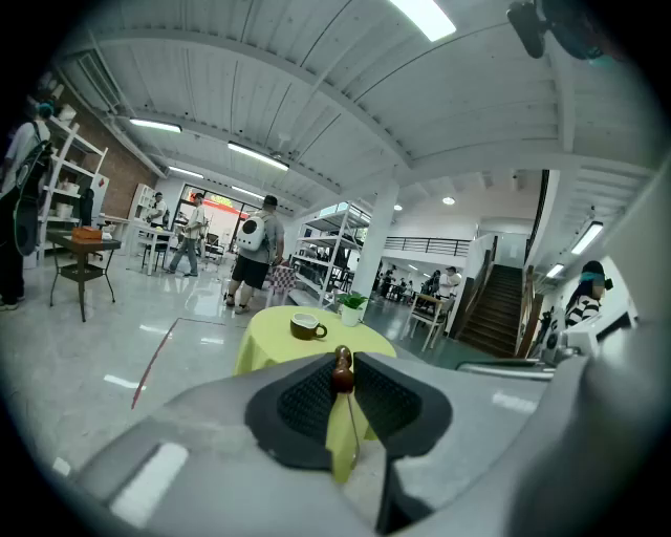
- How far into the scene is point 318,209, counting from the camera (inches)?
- 163.0 inches or so.
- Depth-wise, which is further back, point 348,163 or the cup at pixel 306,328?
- Point 348,163, it's more distant.
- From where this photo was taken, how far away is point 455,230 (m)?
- Its depth is about 4.844 metres.
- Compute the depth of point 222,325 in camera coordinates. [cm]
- 145.4 centimetres from the camera.
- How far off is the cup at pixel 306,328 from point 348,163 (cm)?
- 280.1 centimetres or so.
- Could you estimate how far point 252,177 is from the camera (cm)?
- I'd say 361.7 centimetres.
